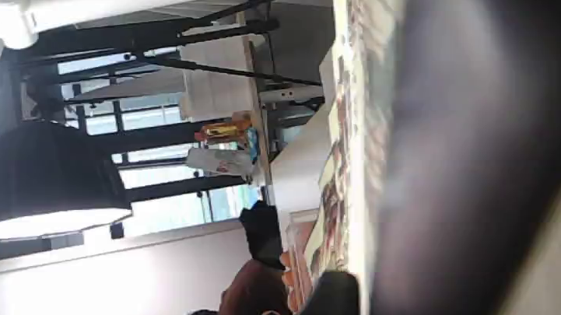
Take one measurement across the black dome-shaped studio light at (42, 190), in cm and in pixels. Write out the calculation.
Real span ≈ 55.2 cm
Endpoints: (36, 120), (47, 238)
Apparent span = √((47 − 36)² + (238 − 120)²) = 119 px
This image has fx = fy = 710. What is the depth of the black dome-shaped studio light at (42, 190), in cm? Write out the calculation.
Depth = focal length × real span ÷ apparent span = 710 × 55.2 ÷ 119 = 329.3 cm
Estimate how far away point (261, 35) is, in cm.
253.8
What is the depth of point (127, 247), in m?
3.550
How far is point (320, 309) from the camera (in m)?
0.099
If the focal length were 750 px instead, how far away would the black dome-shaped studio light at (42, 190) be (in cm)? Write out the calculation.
Depth = focal length × real span ÷ apparent span = 750 × 55.2 ÷ 119 = 347.9 cm
